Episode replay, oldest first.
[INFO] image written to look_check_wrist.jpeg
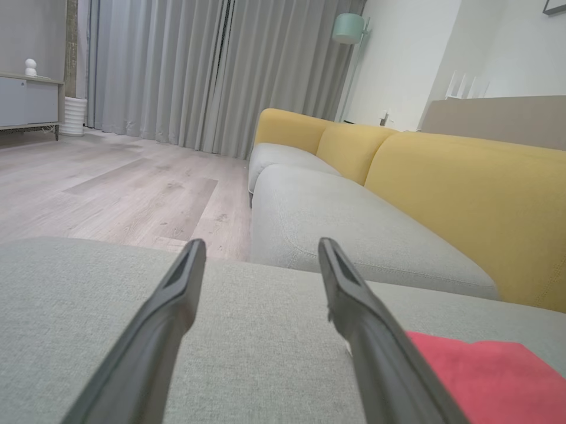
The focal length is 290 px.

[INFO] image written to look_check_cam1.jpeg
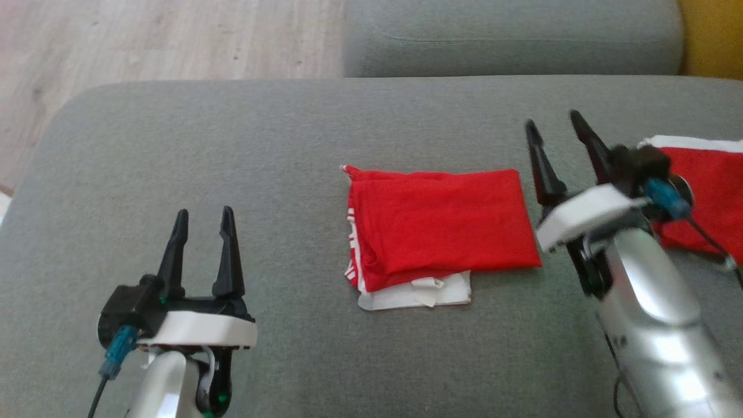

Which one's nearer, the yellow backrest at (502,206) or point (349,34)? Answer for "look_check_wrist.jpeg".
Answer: The yellow backrest at (502,206) is nearer.
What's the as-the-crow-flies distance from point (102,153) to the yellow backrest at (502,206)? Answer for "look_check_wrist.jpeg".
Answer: That's roughly 262cm.
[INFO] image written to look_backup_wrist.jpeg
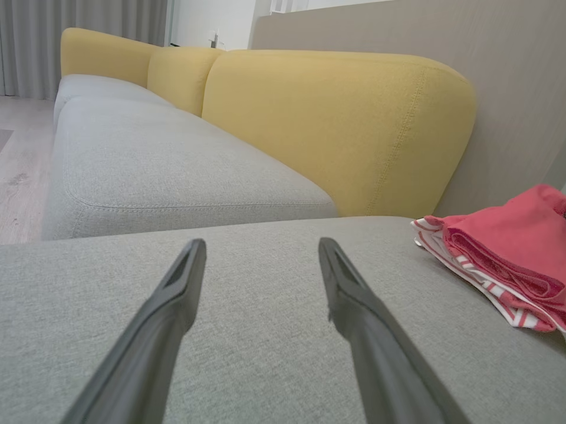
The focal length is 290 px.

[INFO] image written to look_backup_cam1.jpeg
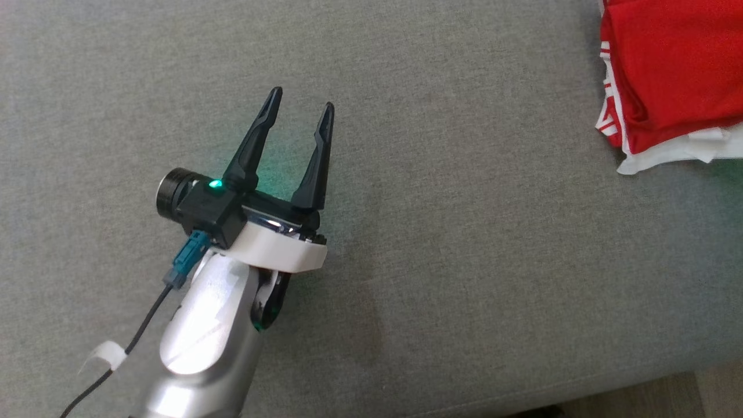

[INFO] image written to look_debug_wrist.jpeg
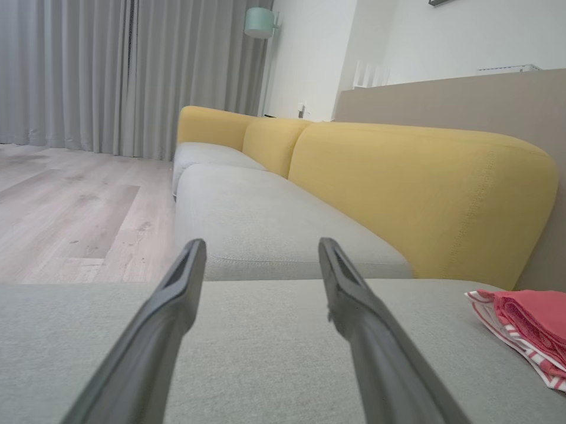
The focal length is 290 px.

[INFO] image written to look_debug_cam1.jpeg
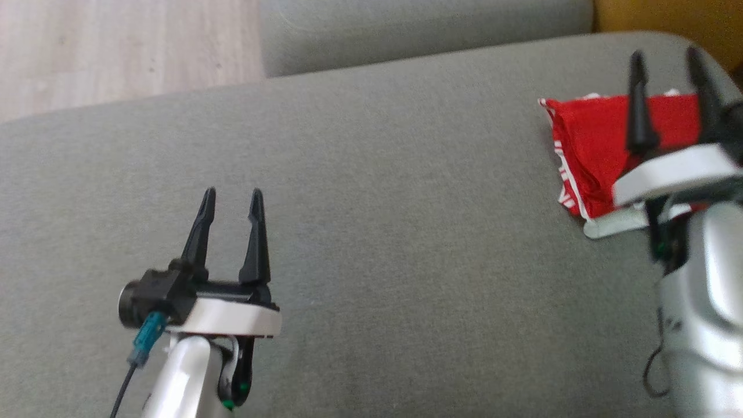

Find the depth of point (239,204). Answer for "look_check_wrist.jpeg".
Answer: Somewhere near 190cm.
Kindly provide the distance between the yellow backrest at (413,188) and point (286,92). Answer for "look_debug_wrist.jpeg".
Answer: They're about 220cm apart.
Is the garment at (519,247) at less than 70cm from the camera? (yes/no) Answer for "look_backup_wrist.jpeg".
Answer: Yes
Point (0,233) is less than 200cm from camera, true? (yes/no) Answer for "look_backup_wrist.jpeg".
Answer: Yes
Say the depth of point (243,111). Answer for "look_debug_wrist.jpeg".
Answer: It's about 357cm away.
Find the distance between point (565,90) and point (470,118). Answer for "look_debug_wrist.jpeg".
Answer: Roughly 27cm in a straight line.
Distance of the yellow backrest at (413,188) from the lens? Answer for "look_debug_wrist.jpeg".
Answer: Looks like 84cm.
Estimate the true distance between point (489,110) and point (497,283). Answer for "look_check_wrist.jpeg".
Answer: It's about 95cm.
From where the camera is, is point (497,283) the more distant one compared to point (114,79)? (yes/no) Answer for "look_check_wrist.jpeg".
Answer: No
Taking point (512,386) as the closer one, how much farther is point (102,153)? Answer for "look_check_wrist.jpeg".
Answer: Approximately 207cm.
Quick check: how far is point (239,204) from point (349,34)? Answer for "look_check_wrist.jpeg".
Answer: Best guess: 218cm.
